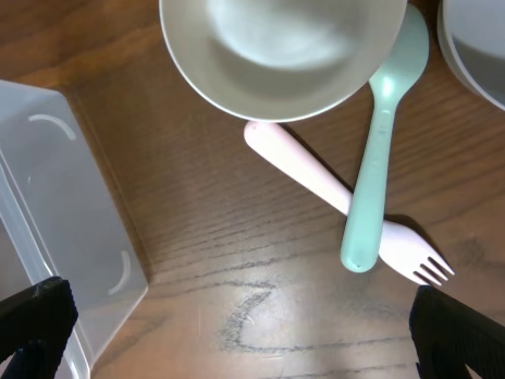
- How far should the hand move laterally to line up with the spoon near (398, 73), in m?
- right by 0.091 m
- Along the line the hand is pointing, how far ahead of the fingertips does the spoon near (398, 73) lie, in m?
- roughly 0.135 m
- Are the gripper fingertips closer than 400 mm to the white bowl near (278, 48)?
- yep
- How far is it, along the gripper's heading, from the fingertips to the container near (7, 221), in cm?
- roughly 5.7 cm
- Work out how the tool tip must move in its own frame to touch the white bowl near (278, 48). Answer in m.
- right by 0.024 m, up by 0.056 m, forward by 0.159 m
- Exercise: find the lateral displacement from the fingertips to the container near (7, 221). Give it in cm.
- left by 9.9 cm
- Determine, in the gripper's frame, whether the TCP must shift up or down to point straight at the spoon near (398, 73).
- up
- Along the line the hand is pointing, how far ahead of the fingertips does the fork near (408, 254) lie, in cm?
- roughly 10.7 cm
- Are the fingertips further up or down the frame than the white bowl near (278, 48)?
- down
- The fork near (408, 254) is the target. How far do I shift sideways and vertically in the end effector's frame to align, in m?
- right by 0.104 m, down by 0.059 m
